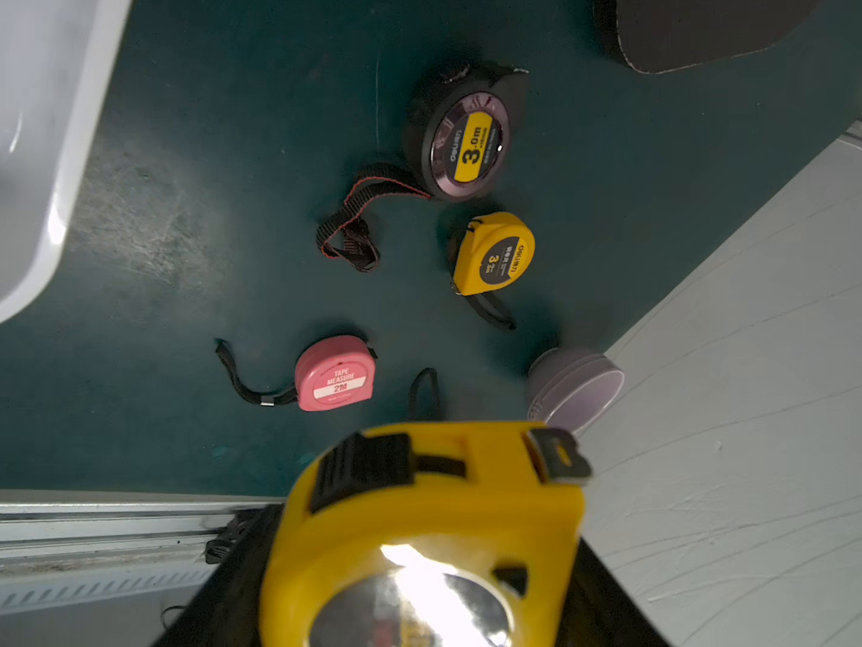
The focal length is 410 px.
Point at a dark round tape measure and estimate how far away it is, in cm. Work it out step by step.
Location: (466, 107)
Opposite edges: (407, 116), (510, 140)
Span in the image = √((510 - 407)² + (140 - 116)²) = 106 px
Physical span ≈ 5.5 cm
Depth = focal length · physical span / span in the image = 410 · 5.5 / 106 = 21.3 cm
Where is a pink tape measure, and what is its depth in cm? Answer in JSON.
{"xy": [338, 363], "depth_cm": 28.9}
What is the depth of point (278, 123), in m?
0.194
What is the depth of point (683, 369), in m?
0.528
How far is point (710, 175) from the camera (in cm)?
39.3
